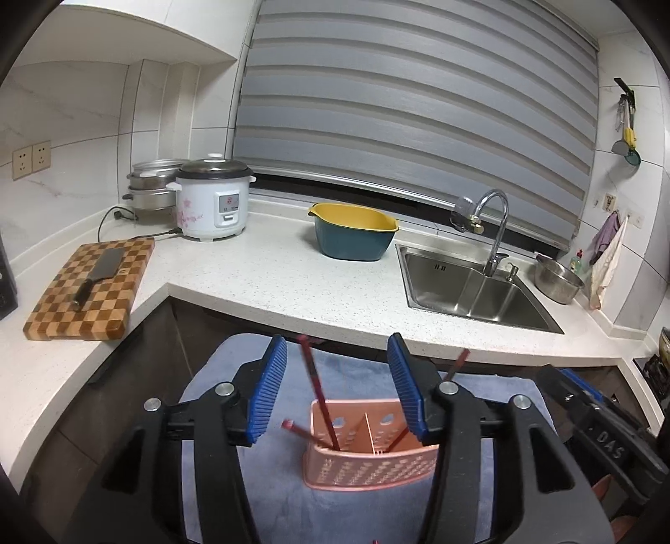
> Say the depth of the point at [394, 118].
836 millimetres
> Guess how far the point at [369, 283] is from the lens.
662 millimetres
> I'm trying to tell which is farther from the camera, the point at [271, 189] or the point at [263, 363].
The point at [271, 189]
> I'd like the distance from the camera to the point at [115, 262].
470 millimetres
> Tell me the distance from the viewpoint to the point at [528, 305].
764 millimetres
